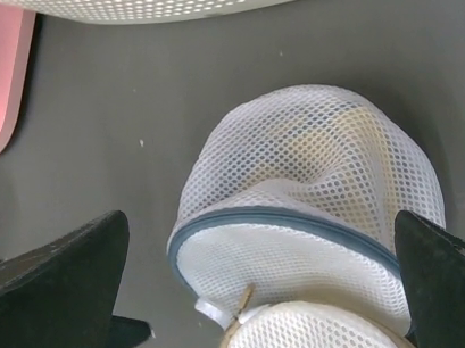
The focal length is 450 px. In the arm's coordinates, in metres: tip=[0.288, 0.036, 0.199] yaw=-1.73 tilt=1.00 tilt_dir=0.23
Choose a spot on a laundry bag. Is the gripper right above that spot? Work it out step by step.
Laundry bag: at (300, 182)
Spot straight below the gripper: (365, 198)
Error right in the image ≈ -0.039 m
Error up in the image ≈ 0.008 m
Image right, in the arm's axes = (cos(yaw), sin(yaw)) = (cos(-1.73), sin(-1.73)) = (-0.159, -0.987)
Image up, in the arm's axes = (-sin(yaw), cos(yaw)) = (0.987, -0.159)
Move = error right × image right + error up × image up = -0.039 × (-0.159, -0.987) + 0.008 × (0.987, -0.159) = (0.014, 0.037) m
Target = tip + move = (0.288, 0.036) + (0.014, 0.037) = (0.302, 0.073) m
Length of the move = √(0.014² + 0.037²) = 0.040 m
Lined up (within 0.02 m)? 0.040 ≥ 0.02, so no
